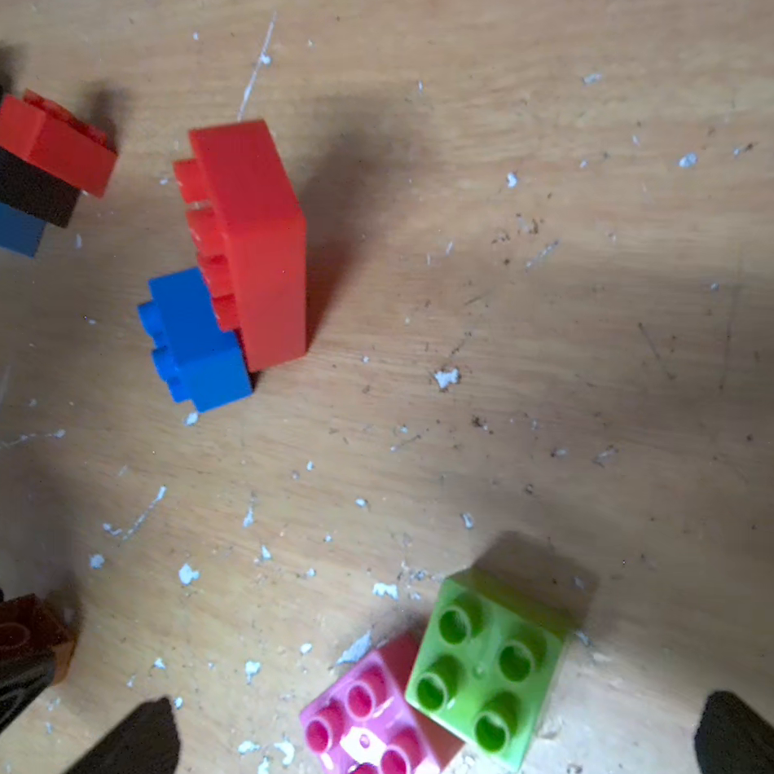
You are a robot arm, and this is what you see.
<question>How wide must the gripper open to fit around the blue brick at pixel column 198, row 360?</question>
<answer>2 cm</answer>
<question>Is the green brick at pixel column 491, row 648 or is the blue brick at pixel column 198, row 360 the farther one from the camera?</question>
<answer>the blue brick</answer>
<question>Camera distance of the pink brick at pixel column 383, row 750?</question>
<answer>13 cm</answer>
